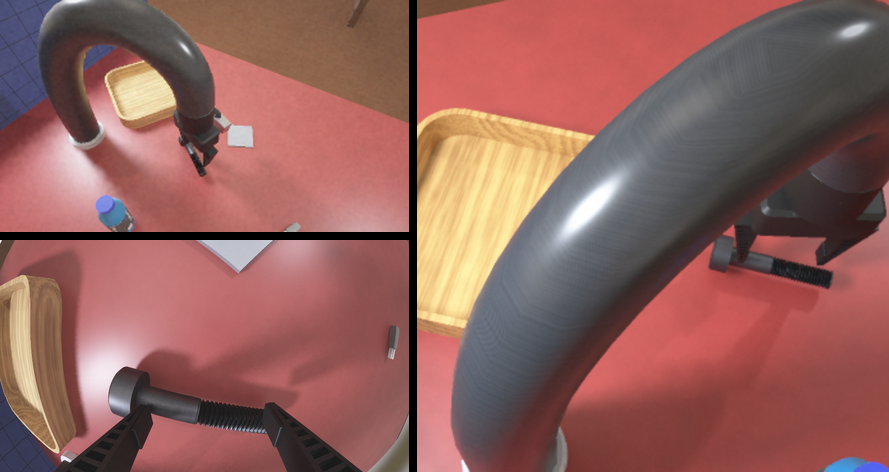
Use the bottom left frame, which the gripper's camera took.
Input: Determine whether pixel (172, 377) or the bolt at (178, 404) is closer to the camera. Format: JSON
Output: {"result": "bolt at (178, 404)"}
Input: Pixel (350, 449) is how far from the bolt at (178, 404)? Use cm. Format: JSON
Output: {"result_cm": 31.5}
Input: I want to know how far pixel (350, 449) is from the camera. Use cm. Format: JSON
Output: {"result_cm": 14.6}
